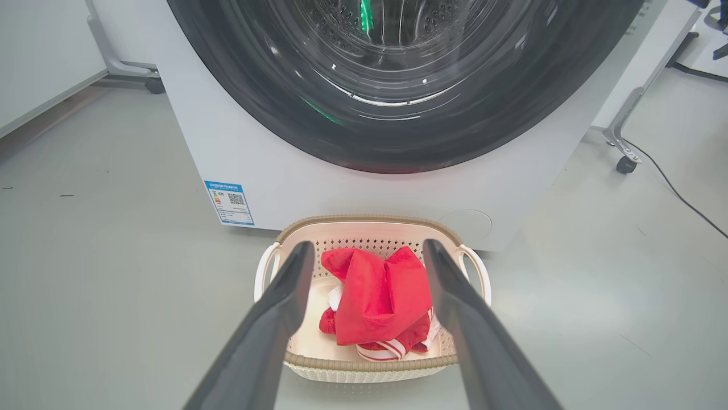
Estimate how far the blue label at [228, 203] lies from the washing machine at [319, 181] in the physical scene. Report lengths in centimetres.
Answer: 17.9
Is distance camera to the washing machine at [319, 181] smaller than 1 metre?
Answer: Yes
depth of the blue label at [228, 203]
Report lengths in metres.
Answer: 0.493
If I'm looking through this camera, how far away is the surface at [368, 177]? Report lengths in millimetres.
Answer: 437
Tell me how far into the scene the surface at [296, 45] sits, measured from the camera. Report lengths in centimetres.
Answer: 31.6
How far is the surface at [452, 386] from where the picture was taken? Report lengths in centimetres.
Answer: 42.4
